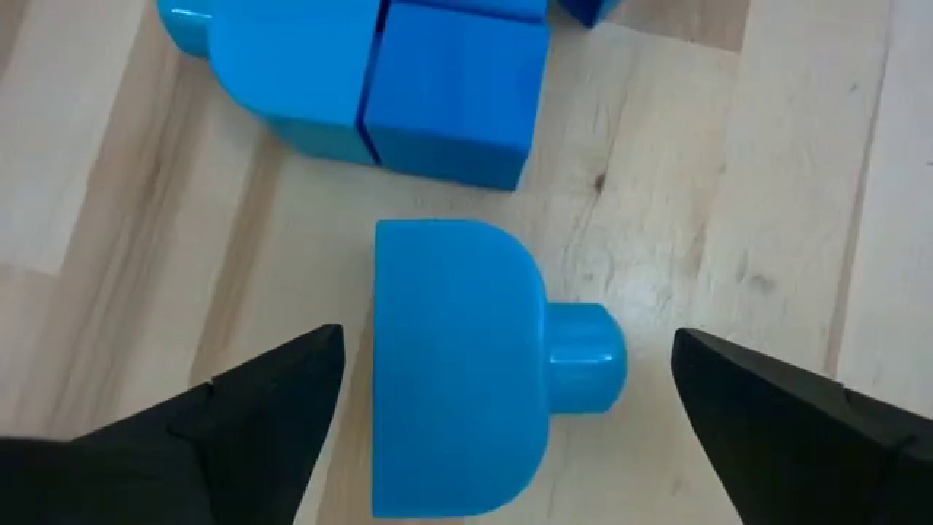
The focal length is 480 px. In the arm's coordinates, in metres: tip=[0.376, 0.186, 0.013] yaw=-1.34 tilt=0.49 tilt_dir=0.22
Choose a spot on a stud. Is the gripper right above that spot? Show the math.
Stud: at (455, 369)
Where the gripper would land: (512, 346)
Gap right in the image ≈ -0.013 m
Gap up in the image ≈ -0.004 m
Image right, in the arm's axes = (cos(yaw), sin(yaw)) = (cos(-1.34), sin(-1.34)) = (0.229, -0.973)
Image up, in the arm's axes = (-sin(yaw), cos(yaw)) = (0.973, 0.229)
Move = gap right × image right + gap up × image up = -0.013 × (0.229, -0.973) + (-0.004) × (0.973, 0.229) = (-0.007, 0.012) m
Goal = tip + move = (0.376, 0.186) + (-0.007, 0.012) = (0.369, 0.198) m
Distance to move = √((-0.007)² + 0.012²) = 0.014 m
Lined up (within 0.02 m)? 0.014 < 0.02, so yes
